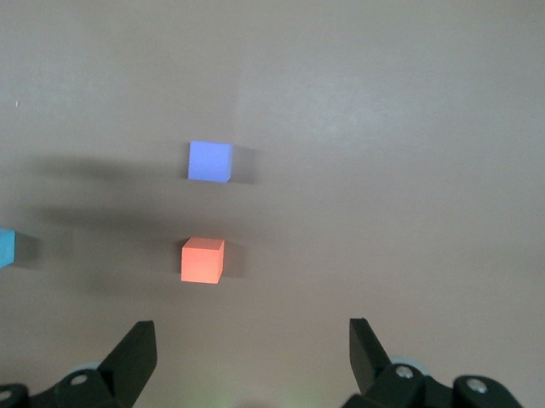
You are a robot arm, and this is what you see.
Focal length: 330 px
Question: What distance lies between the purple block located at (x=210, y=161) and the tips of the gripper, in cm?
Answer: 38.4 centimeters away.

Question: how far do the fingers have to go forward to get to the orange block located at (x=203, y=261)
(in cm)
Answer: 38.1 centimeters ahead.

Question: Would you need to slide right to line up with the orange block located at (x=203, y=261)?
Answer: no

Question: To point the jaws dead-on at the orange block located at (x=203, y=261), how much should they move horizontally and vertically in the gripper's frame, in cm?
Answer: Move the gripper 10.5 centimeters left and 7.8 centimeters down.

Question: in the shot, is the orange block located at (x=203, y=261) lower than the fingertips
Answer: No.

